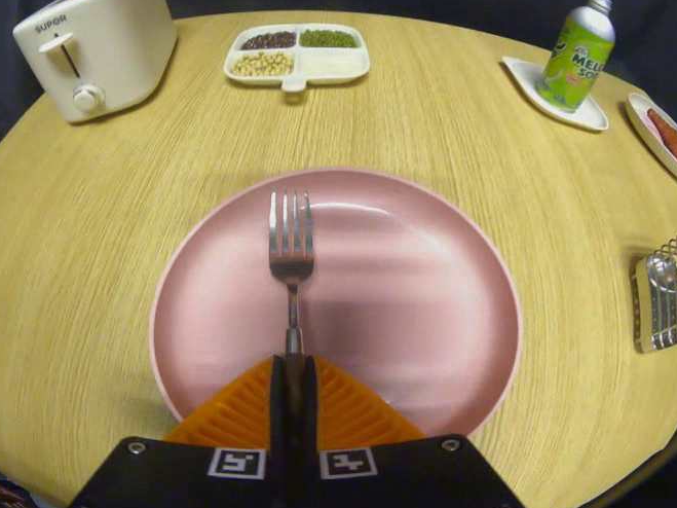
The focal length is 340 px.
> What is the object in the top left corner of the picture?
It is a white toaster.
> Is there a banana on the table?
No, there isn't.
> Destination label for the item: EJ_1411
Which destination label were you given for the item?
The destination label is EJ_1411.
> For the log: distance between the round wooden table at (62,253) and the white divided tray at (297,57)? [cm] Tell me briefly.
~33.1 centimetres
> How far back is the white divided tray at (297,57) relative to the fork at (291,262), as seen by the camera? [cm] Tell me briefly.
Around 11.4 centimetres deeper.
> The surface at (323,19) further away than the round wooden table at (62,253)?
yes
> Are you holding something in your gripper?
Yes, I am.
